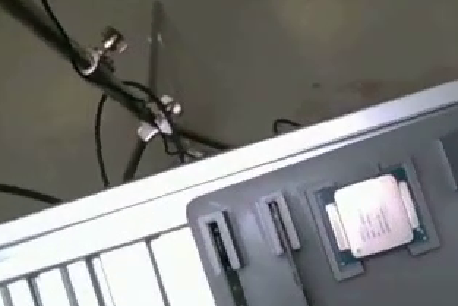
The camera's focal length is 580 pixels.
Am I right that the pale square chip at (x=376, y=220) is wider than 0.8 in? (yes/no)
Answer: Yes.
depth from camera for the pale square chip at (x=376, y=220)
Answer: Around 33.8 cm.
